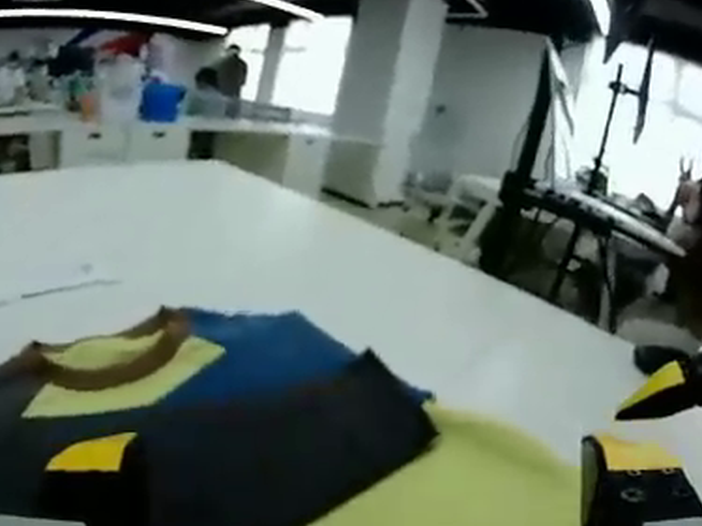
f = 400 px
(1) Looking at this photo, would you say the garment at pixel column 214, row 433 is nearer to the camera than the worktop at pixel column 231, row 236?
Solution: yes
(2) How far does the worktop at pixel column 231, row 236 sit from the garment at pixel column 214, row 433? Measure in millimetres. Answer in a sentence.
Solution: Measured in 3D, the distance from the garment at pixel column 214, row 433 to the worktop at pixel column 231, row 236 is 347 millimetres.
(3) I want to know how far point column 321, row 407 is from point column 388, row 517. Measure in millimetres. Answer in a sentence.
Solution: The actual distance between point column 321, row 407 and point column 388, row 517 is close to 84 millimetres.
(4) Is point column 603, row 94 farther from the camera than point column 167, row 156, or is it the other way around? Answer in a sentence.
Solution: Measured from the camera, the farther of point column 603, row 94 and point column 167, row 156 is point column 603, row 94.
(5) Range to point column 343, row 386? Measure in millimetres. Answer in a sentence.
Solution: The distance from the camera to point column 343, row 386 is 259 millimetres.
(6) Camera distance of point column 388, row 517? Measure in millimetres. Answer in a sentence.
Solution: In camera coordinates, point column 388, row 517 has a depth of 173 millimetres.
